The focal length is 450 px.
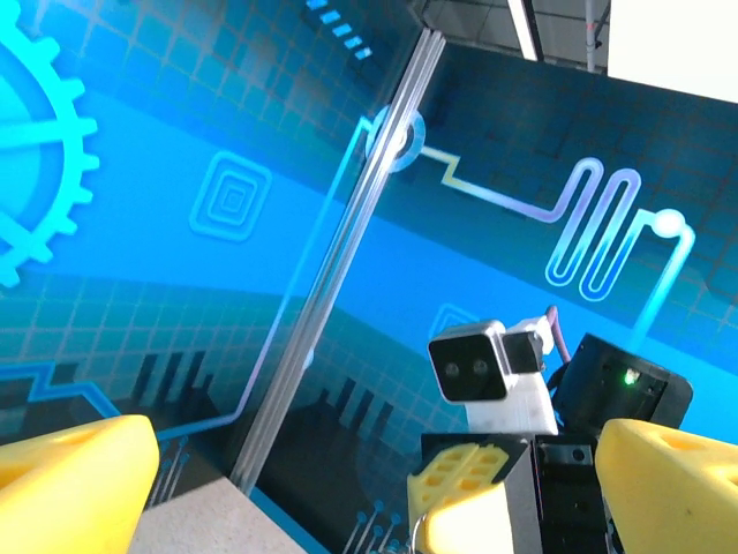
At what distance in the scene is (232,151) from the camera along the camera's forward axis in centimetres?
58.6

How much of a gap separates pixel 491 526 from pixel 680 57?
2353mm

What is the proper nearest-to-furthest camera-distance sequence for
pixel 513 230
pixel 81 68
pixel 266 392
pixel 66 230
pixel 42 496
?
1. pixel 42 496
2. pixel 81 68
3. pixel 66 230
4. pixel 513 230
5. pixel 266 392

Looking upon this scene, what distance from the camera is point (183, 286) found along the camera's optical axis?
61.3 cm

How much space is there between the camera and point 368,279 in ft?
2.767

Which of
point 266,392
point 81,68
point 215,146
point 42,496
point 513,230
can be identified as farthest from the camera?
point 266,392

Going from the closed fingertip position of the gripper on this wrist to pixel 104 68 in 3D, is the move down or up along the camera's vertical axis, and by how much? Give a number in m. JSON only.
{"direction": "up", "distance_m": 0.233}

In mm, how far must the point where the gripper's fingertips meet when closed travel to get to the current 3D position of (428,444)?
195

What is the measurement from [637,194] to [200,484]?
89.2 centimetres

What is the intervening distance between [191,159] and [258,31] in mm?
175

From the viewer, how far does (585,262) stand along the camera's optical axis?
676 mm

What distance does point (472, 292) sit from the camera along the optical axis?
753mm

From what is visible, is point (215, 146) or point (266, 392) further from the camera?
point (266, 392)

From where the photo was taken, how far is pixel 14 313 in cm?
45.0

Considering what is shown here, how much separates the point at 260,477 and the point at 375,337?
39.7 centimetres

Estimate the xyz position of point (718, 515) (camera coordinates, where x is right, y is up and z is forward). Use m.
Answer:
(0.049, -0.033, 0.062)

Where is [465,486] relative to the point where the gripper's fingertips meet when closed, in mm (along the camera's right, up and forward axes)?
(43, -62, 112)

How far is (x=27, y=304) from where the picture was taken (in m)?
0.457

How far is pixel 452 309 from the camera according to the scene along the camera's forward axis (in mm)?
766

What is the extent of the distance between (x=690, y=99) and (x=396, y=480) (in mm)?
750

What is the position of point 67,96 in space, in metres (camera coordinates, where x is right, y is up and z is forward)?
(-0.278, 0.166, 0.410)

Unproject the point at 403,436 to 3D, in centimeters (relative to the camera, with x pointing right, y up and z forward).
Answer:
(6.0, -28.3, 79.2)

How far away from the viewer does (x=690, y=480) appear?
68mm

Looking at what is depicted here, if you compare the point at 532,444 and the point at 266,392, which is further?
the point at 266,392

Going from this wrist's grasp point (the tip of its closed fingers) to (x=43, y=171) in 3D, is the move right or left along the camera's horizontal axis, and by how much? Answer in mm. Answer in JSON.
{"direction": "left", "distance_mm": 309}

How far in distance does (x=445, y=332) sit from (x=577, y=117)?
1.901 ft

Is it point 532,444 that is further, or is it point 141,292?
point 141,292
